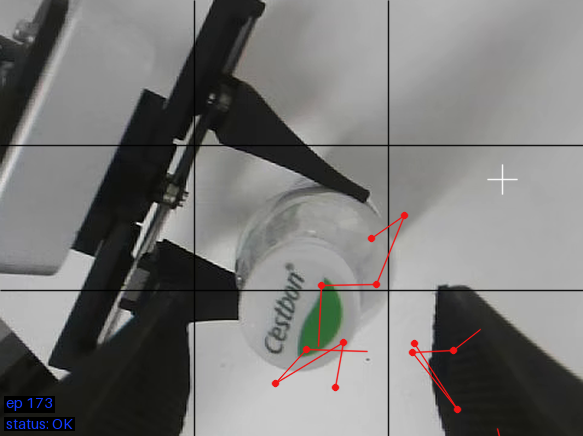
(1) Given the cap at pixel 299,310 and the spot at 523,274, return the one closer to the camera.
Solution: cap at pixel 299,310
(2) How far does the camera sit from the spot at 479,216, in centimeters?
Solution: 31.3
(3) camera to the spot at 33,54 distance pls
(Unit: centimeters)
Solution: 13.7
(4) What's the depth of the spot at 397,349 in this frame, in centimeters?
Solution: 32.6
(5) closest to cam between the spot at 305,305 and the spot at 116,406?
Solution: spot at 116,406
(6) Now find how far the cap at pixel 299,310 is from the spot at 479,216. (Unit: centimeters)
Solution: 19.2
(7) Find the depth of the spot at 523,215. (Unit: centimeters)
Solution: 31.0
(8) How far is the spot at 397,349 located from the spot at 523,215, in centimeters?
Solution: 9.9
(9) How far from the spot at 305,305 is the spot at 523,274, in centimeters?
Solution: 20.1
